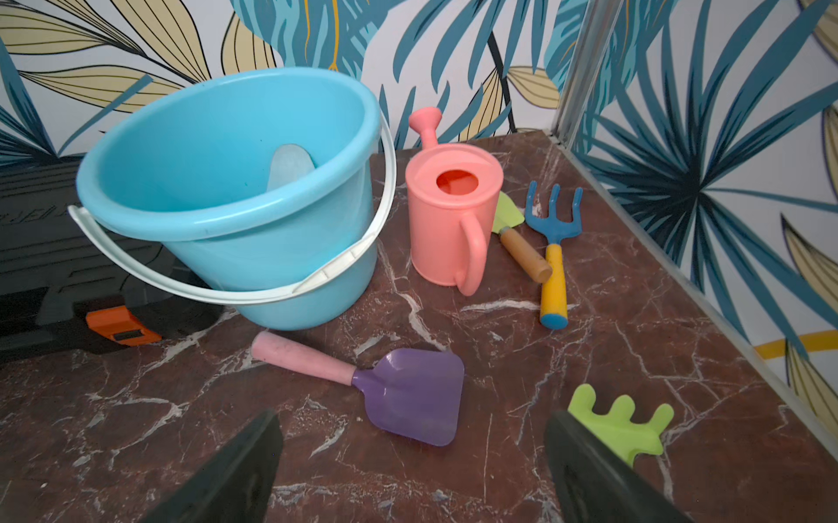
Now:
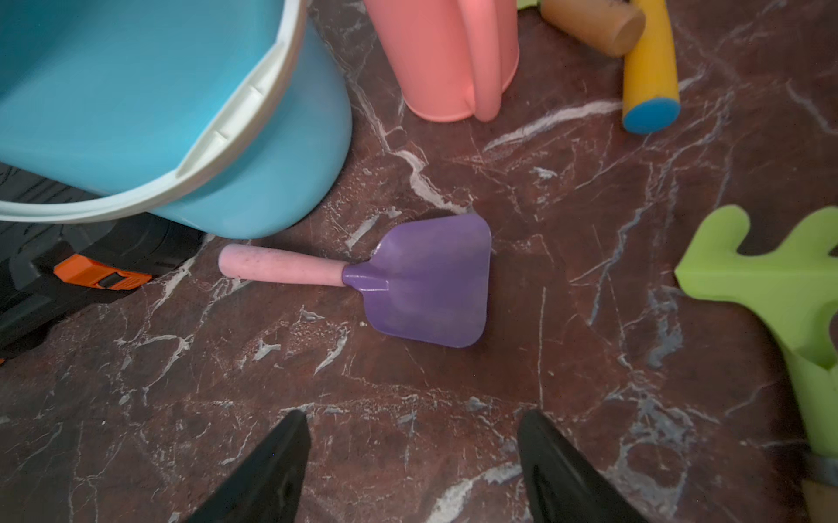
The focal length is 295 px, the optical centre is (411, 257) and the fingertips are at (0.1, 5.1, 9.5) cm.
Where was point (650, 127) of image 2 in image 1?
[554, 326]
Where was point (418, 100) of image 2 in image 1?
[423, 266]
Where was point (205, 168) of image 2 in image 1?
[308, 290]
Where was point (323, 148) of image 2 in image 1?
[357, 281]
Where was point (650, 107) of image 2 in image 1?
[554, 316]
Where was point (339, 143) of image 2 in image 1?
[366, 278]
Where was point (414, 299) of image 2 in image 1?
[405, 405]
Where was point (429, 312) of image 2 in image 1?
[415, 417]
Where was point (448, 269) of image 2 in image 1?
[433, 388]
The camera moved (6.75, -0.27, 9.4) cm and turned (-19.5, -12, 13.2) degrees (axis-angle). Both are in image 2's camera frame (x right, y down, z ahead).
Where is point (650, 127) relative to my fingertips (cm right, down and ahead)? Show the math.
In image 1: (554, 326)
Lens distortion: small, but non-square pixels can throw off triangulation
Estimated depth ~ 17.0 cm
Right of the camera ~ 13.8 cm
Down from the camera ~ -7.1 cm
From the fingertips = (right, down, depth) - fingertips = (13.8, -7.1, 17.0) - (0.1, 5.1, 9.5) = (13.7, -12.2, 7.5) cm
Would closing now pinch that exact spot? no
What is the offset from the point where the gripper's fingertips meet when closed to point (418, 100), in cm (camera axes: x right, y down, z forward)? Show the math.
In image 1: (423, 266)
Lens distortion: small
Corrected for the turn = (423, 266) rotated by (19.5, 12, -13.2) degrees = (478, 151)
Disparity in x = 478 - 418 = 60 px
Pixels from centre = 478 - 411 = 67 px
Depth = (focal length * move right - pixels from centre * move ahead) / disparity = (295 * 6.75 - 67 * 9.4) / 60 = (1991.25 - 629.8) / 60 = 1361.45 / 60 = 22.7 cm
Right of the camera ~ 0.5 cm
Down from the camera ~ -11.3 cm
From the fingertips = (right, down, depth) - fingertips = (0.5, -11.3, 22.7) - (0.1, 5.1, 9.5) = (0.4, -16.4, 13.2) cm
Would closing now pinch that exact spot? no
